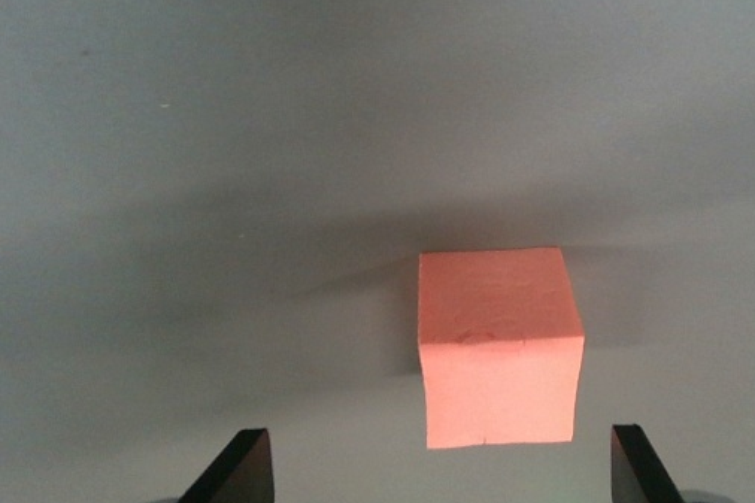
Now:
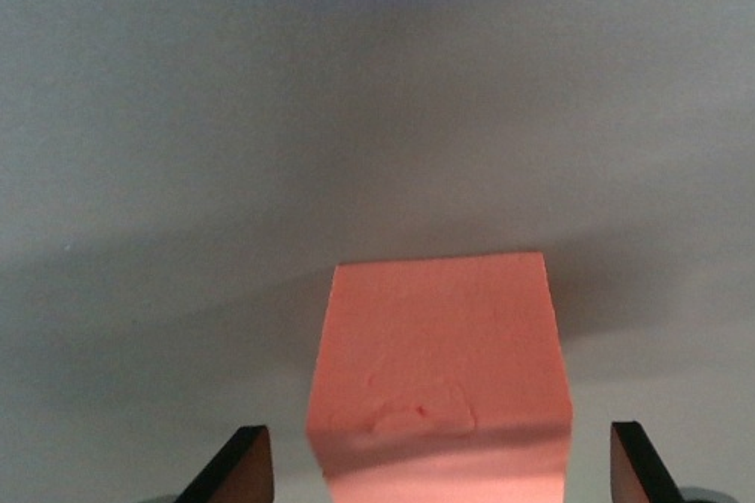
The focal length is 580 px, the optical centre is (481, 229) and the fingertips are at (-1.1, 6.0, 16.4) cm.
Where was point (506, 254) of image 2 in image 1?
[536, 248]
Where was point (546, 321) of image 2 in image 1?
[566, 289]
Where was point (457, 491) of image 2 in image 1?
[508, 396]
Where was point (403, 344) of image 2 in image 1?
[472, 299]
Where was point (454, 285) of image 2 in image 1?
[502, 267]
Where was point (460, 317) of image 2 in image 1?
[507, 284]
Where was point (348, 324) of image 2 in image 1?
[434, 288]
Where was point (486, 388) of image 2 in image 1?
[529, 324]
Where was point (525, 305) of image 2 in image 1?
[551, 279]
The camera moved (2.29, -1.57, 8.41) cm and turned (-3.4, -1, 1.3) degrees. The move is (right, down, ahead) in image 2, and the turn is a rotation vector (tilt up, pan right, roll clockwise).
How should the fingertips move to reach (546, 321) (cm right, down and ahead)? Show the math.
Same point in image 1: (566, 289)
Lens distortion: small
Corrected for the turn = (566, 289) rotated by (3.4, 1, -1.3) degrees = (577, 252)
Disparity in y = 252 - 321 = -69 px
Pixels from centre = 252 - 229 = 23 px
Depth = (focal length * move down - pixels from centre * move ahead) / disparity = (580 * (-1.57) - 23 * 8.41) / (-69) = (-910.6 - 193.43) / (-69) = -1104.03 / (-69) = 16.0 cm
Right of the camera = (x - centre x) * depth / focal length = (546 - 481) * 16.0 / 580 = 1.8 cm
Down from the camera = (y - centre y) * depth / focal length = (321 - 229) * 16.0 / 580 = 2.5 cm
Offset = (right, down, depth) - fingertips = (1.8, 2.5, 16.0) - (-1.1, 6.0, 16.4) = (2.9, -3.5, -0.4) cm
If I closed now, would that point be between the fingertips? no
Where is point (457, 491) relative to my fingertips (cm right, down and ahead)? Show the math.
Same point in image 1: (508, 396)
Lens distortion: small
Corrected for the turn = (508, 396) rotated by (3.4, 1, -1.3) degrees = (521, 359)
Disparity in y = 359 - 491 = -132 px
Pixels from centre = 359 - 229 = 130 px
Depth = (focal length * move down - pixels from centre * move ahead) / disparity = (580 * (-1.57) - 130 * 8.41) / (-132) = (-910.6 - 1093.3) / (-132) = -2003.9 / (-132) = 15.2 cm
Right of the camera = (x - centre x) * depth / focal length = (457 - 481) * 15.2 / 580 = -0.6 cm
Down from the camera = (y - centre y) * depth / focal length = (491 - 229) * 15.2 / 580 = 6.9 cm
Offset = (right, down, depth) - fingertips = (-0.6, 6.9, 15.2) - (-1.1, 6.0, 16.4) = (0.5, 0.9, -1.2) cm
If I closed now, would that point be between the fingertips? yes
